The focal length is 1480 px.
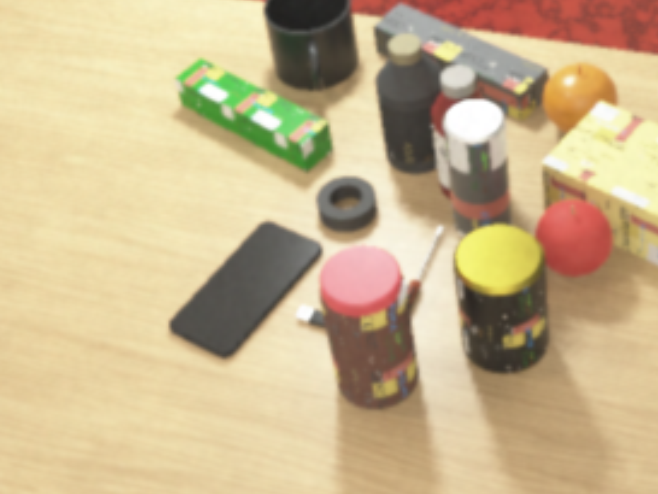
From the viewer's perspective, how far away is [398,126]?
4.527ft

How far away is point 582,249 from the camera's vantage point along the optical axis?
126.7 centimetres

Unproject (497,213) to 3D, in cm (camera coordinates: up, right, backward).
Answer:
(3.0, 15.0, -132.1)

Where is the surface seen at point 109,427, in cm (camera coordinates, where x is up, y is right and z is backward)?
(-15.2, -18.6, -126.6)

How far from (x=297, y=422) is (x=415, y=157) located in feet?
0.990

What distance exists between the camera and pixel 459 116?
1.272m

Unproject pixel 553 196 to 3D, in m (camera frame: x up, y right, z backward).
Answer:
(0.046, 0.203, -1.343)

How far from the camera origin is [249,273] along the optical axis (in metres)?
1.352

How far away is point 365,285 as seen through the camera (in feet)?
3.790

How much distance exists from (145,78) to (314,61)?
21.6cm

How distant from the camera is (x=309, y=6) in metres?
1.553

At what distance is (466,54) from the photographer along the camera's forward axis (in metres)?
1.474

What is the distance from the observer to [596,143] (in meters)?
1.328

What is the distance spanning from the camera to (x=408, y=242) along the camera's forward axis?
1364mm
